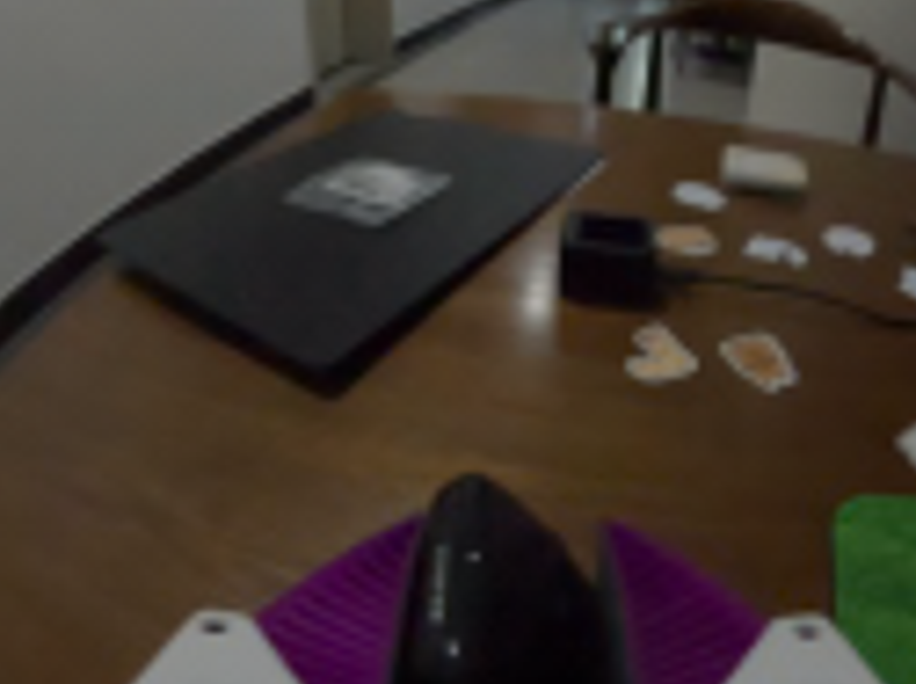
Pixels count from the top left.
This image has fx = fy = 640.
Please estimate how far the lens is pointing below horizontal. 38 deg
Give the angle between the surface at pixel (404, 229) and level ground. 3 deg
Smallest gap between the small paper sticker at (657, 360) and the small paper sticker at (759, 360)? 20 millimetres
